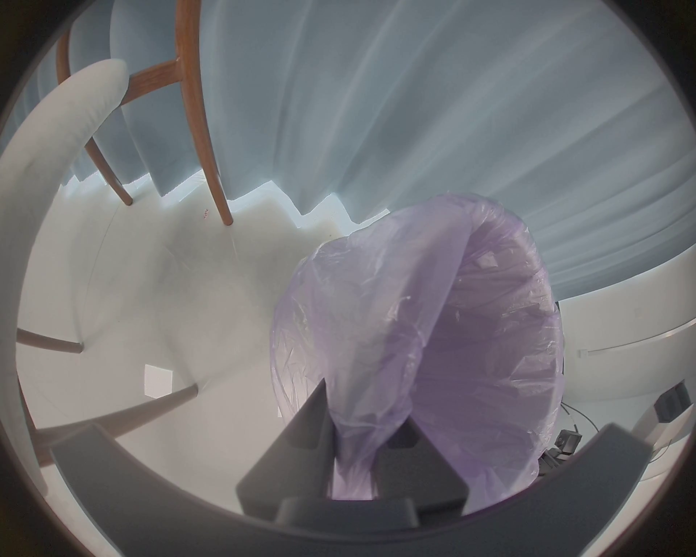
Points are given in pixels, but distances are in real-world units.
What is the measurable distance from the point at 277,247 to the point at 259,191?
18.7cm

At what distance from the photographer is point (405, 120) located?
10.52 inches

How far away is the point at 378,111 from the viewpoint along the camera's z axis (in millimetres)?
281

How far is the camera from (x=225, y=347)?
35.8 cm

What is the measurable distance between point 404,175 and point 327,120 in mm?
203

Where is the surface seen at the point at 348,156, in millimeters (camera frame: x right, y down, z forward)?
(1, -279, 380)

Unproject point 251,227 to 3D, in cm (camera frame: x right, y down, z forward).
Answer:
(-25.4, -13.6, 45.3)

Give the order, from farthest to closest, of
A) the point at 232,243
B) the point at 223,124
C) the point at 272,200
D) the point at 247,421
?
the point at 272,200 > the point at 232,243 > the point at 247,421 > the point at 223,124

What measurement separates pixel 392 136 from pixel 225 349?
1.850 feet

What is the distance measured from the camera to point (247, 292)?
40.9 cm

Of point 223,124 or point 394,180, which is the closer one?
point 223,124

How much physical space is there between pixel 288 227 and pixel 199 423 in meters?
0.54

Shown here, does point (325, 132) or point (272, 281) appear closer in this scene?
point (325, 132)

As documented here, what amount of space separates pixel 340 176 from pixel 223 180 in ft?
0.94

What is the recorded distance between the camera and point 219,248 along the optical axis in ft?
1.33

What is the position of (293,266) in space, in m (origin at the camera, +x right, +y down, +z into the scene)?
(-0.141, -0.032, 0.474)

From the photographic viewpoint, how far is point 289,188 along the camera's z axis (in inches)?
16.59

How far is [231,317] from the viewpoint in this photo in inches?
14.94

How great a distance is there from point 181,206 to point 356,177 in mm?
479

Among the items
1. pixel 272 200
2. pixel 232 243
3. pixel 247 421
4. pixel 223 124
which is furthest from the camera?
pixel 272 200

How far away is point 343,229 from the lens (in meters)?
0.57

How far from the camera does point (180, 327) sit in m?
0.33
